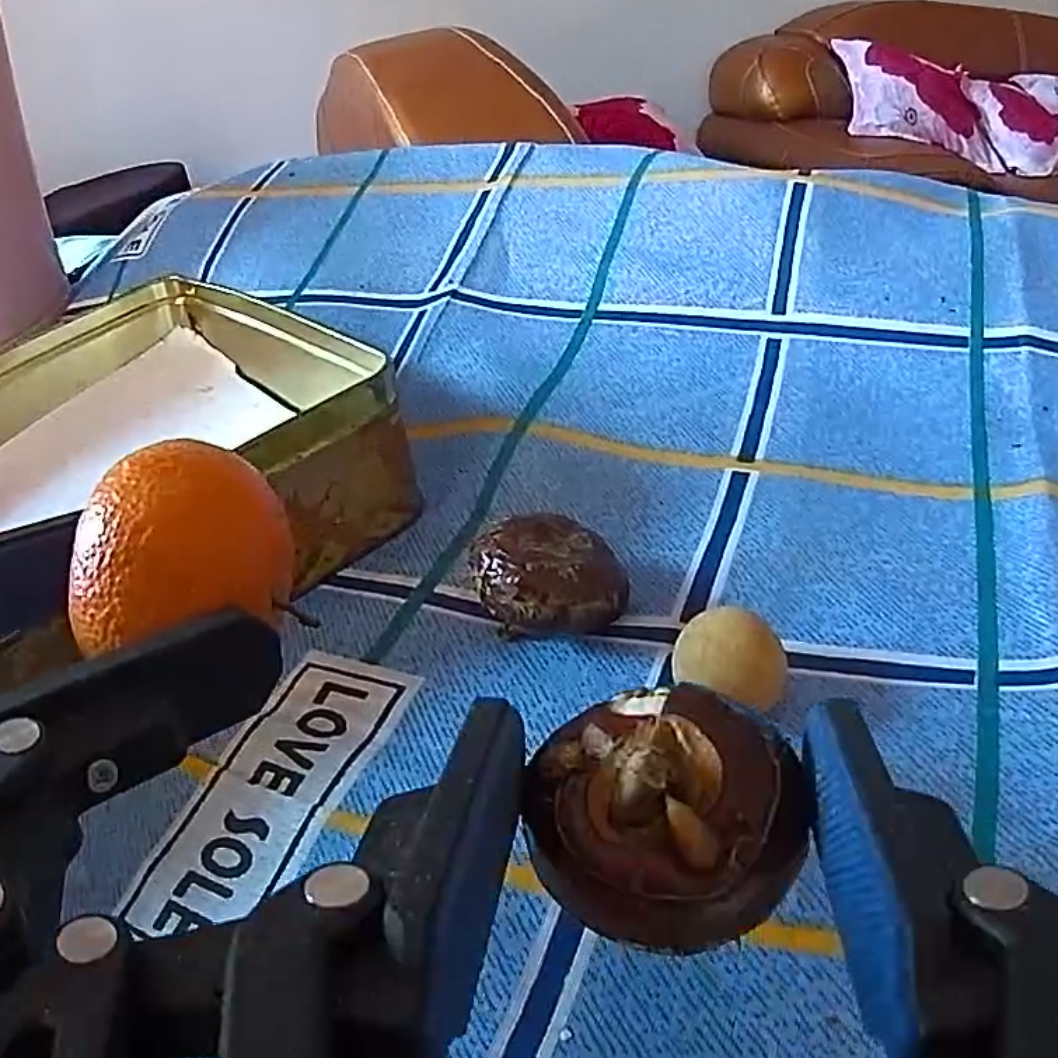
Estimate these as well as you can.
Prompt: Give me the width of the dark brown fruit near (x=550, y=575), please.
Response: 1.5 inches

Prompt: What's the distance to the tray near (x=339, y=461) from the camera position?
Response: 9.3 inches

